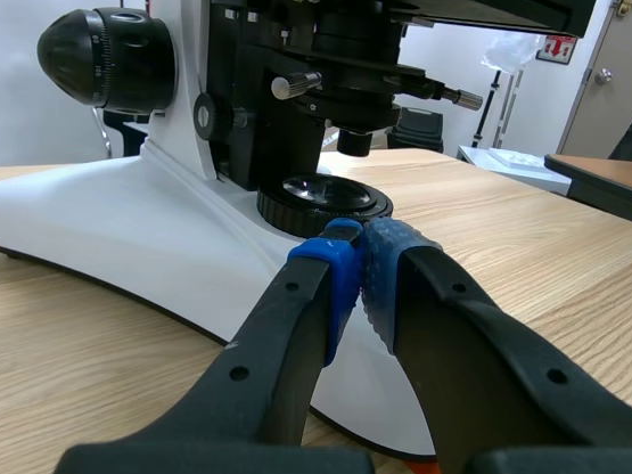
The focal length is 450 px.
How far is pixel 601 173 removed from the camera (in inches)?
31.88

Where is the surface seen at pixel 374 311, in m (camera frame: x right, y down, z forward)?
(0.018, 0.024, 0.142)

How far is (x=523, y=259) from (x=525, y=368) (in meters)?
0.353

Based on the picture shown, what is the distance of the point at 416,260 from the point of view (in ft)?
0.389

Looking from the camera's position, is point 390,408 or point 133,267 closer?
point 390,408

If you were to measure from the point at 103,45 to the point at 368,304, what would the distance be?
18.6 centimetres

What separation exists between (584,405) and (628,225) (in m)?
0.595

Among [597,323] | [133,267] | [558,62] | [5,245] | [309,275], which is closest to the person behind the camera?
[309,275]

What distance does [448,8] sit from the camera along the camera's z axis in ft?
0.529

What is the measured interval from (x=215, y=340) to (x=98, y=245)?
0.079m

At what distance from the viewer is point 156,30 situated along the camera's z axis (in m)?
0.235

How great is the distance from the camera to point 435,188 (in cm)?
56.3

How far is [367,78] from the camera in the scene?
0.575 feet

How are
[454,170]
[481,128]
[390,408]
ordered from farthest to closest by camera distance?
1. [481,128]
2. [454,170]
3. [390,408]

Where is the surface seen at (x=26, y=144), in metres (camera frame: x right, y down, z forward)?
(-0.781, -0.251, 1.216)

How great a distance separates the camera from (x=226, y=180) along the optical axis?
24.2 centimetres

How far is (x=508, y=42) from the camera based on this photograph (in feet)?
6.978

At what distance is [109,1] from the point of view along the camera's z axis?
1.218m

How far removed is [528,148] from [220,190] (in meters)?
2.988

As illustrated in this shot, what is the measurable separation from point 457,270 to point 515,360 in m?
0.036

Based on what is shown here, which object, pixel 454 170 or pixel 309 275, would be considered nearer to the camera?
pixel 309 275

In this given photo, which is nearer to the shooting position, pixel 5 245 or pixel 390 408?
pixel 390 408

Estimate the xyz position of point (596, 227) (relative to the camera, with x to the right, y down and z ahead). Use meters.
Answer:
(0.331, -0.011, 0.520)
